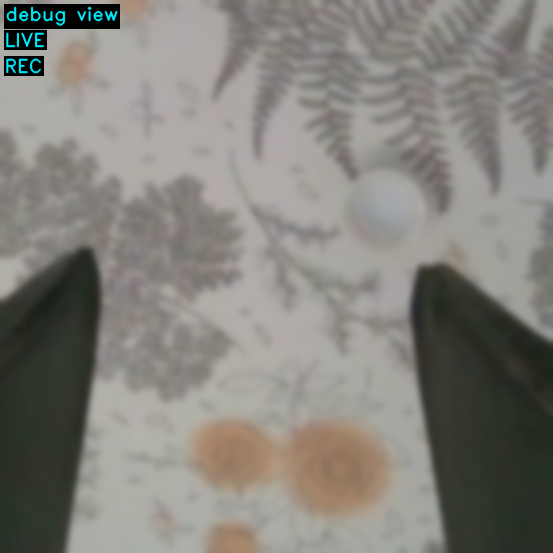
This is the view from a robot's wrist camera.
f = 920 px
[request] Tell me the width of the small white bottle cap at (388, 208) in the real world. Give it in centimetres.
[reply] 3.0 cm
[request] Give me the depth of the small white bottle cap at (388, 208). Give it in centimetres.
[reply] 34.1 cm
